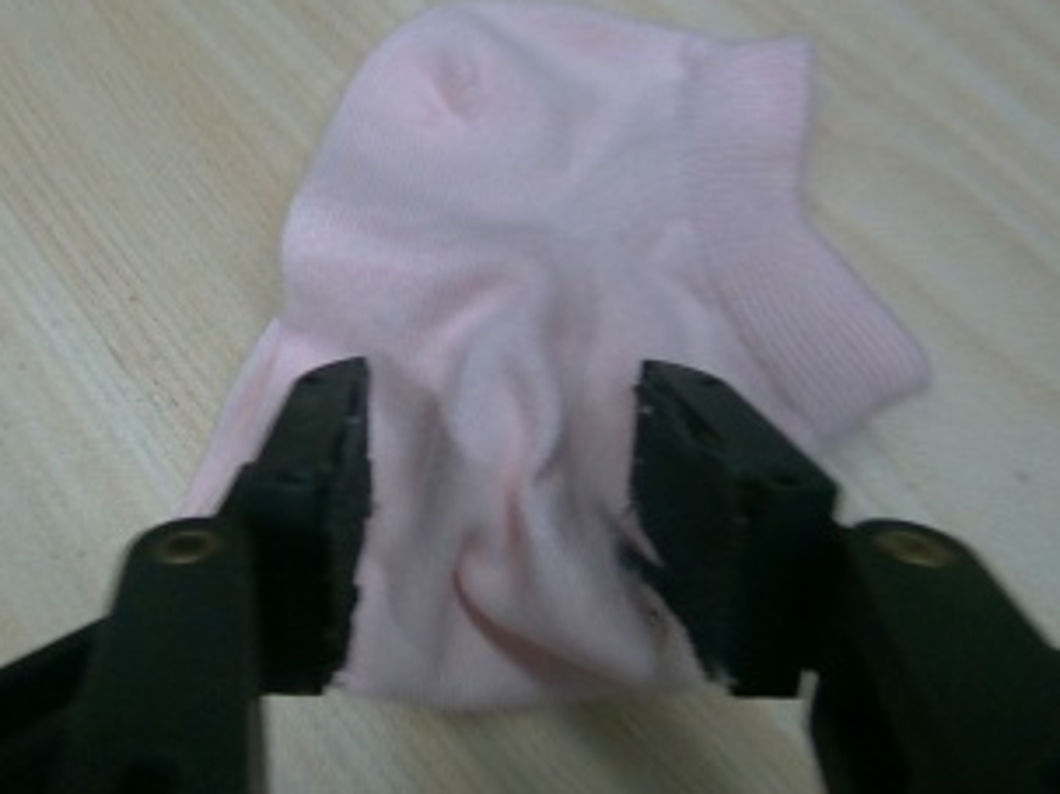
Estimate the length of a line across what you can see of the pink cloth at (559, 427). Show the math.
Actual span ≈ 11.5 cm
Edge pixels: (459, 706), (702, 35)
Span in the image = √((702 - 459)² + (706 - 35)²) = 714 px
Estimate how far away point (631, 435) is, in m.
0.097
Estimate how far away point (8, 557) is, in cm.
12.2
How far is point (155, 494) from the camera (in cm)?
12.2
